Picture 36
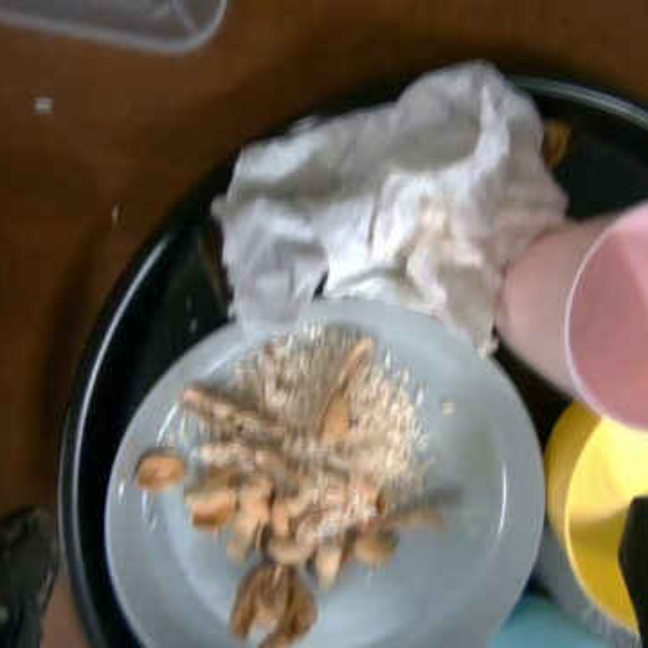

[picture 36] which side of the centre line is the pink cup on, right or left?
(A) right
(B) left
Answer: (A) right
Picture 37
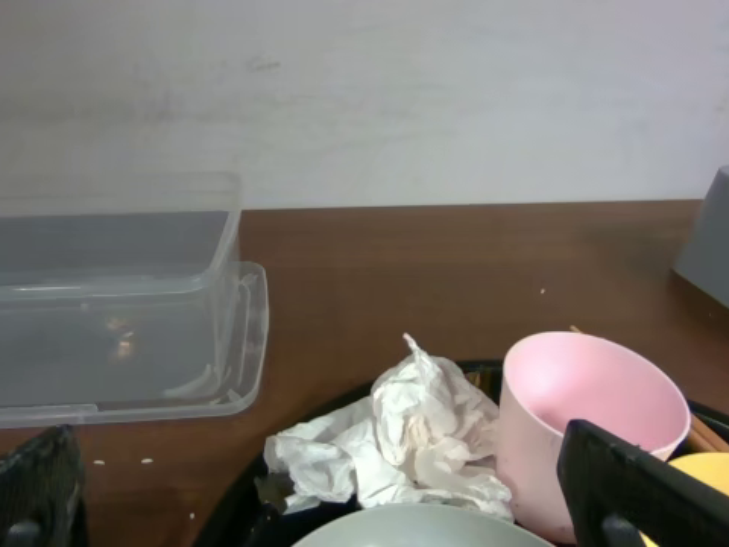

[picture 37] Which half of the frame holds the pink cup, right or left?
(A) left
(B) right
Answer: (B) right
